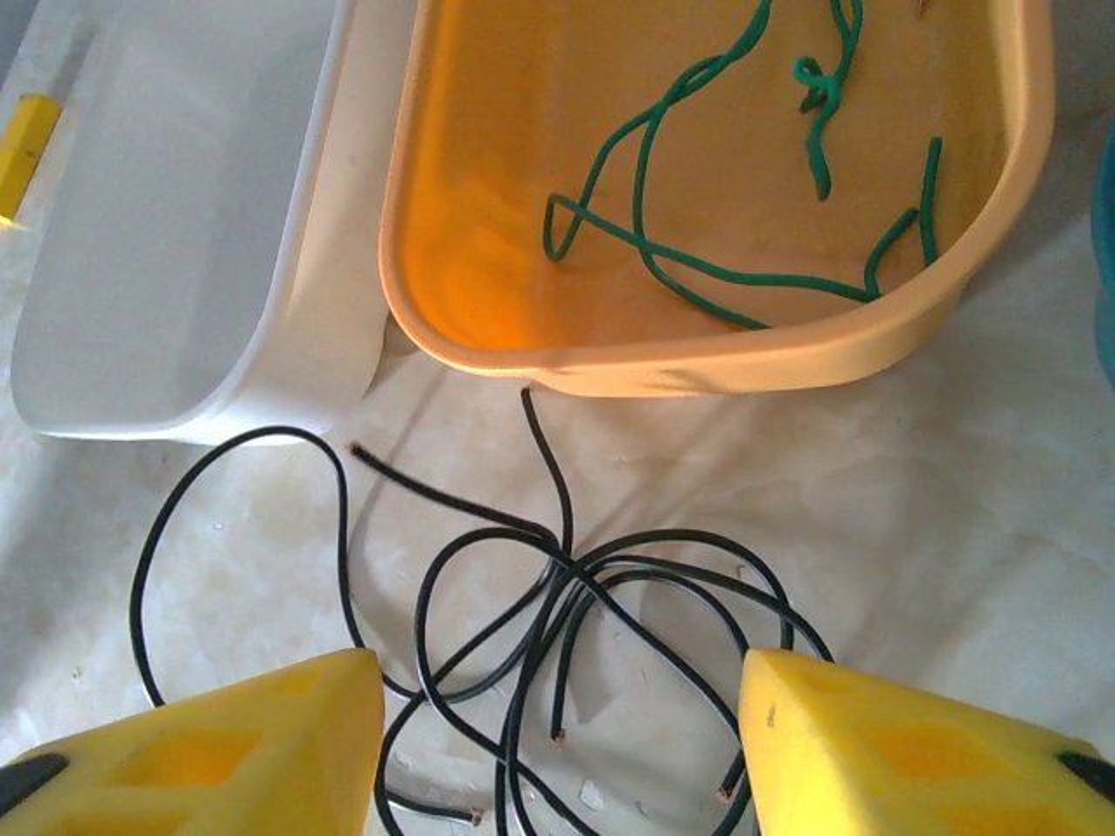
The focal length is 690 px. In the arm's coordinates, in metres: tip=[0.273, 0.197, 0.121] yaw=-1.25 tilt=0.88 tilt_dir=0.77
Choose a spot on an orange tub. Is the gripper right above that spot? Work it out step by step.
Orange tub: pixel (520, 87)
Where the gripper would land: (749, 667)
Error right in the picture ≈ -0.062 m
Error up in the picture ≈ 0.207 m
Picture right, in the arm's axes = (cos(yaw), sin(yaw)) = (cos(-1.25), sin(-1.25)) = (0.315, -0.949)
Picture up, in the arm's axes = (-sin(yaw), cos(yaw)) = (0.949, 0.315)
Move = error right · picture right + error up · picture up = -0.062 · (0.315, -0.949) + 0.207 · (0.949, 0.315) = (0.177, 0.124) m
Target = tip + move = (0.273, 0.197) + (0.177, 0.124) = (0.450, 0.321) m
Distance to move = √(0.177² + 0.124²) = 0.216 m
Lined up (within 0.02 m)? 0.216 ≥ 0.02, so no
